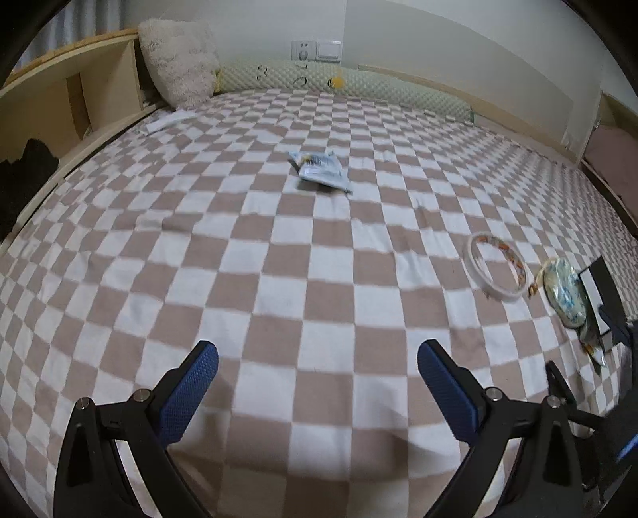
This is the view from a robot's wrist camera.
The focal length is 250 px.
Which is closer to where the photo was taken from, the green bolster @ (359, 87) or the white tape roll @ (497, 271)?
the white tape roll
which is nearer, the pale blue packet @ (321, 171) or the checkered bedspread @ (278, 279)
the checkered bedspread
From this vantage point, how far off is the spot at pixel (235, 340)?
around 15.9 cm
